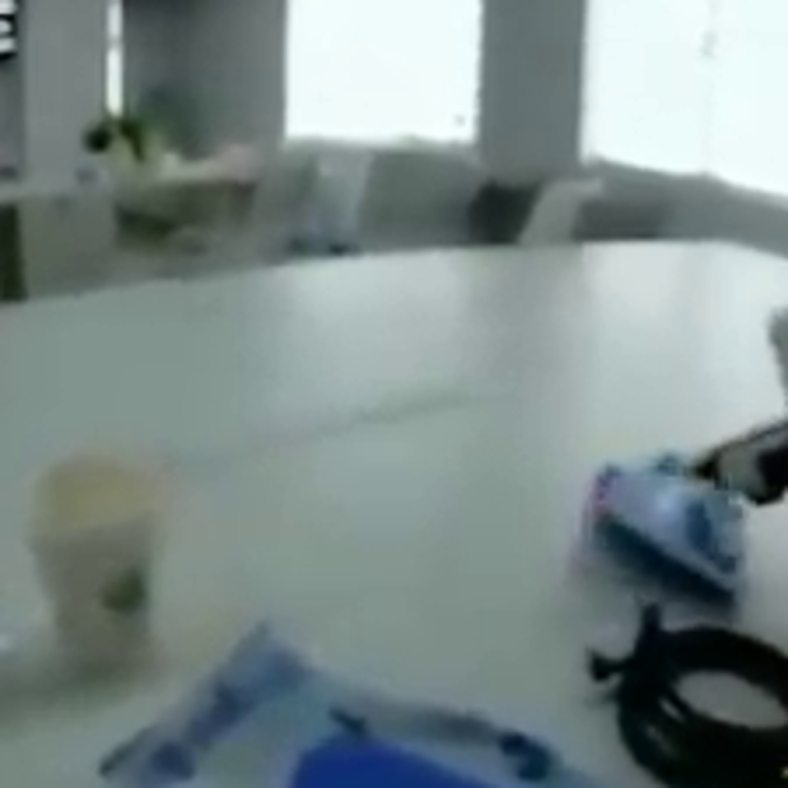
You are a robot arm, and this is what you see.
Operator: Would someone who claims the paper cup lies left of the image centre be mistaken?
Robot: no
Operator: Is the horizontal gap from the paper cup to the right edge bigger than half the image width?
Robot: yes
